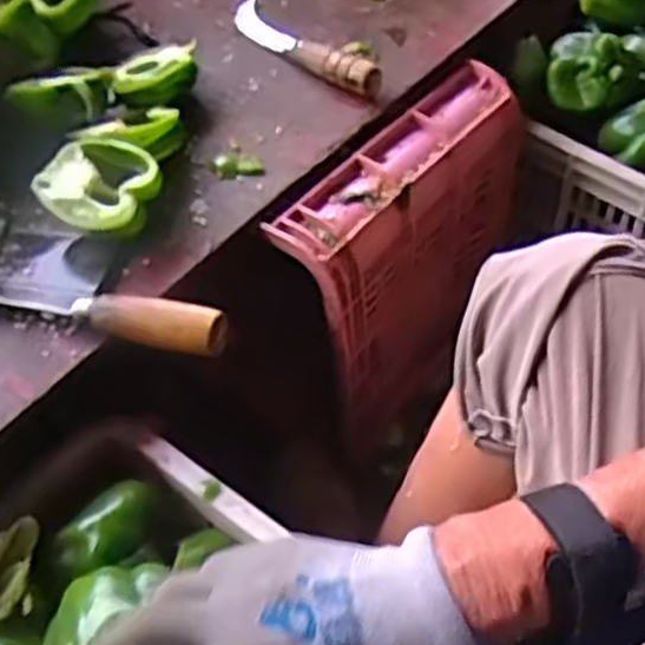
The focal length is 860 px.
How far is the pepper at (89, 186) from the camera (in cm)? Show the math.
Edges: (30, 184), (162, 184)
Physical span ≈ 9.5 cm
Apparent span = 162 − 30 = 132 px
Depth = focal length × physical span ÷ apparent span = 860 × 9.5 ÷ 132 = 61.9 cm
